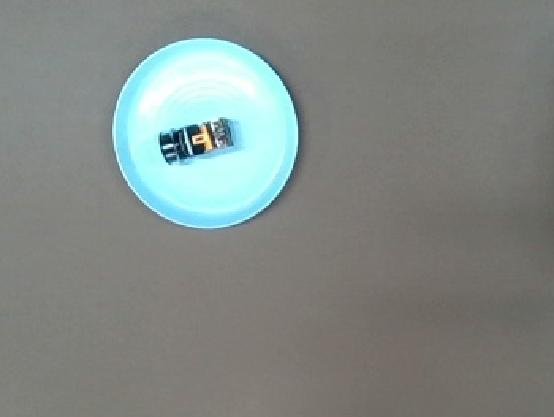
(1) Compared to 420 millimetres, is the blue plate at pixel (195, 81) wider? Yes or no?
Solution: No
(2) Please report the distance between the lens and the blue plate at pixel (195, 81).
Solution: 61.2 centimetres from the camera.
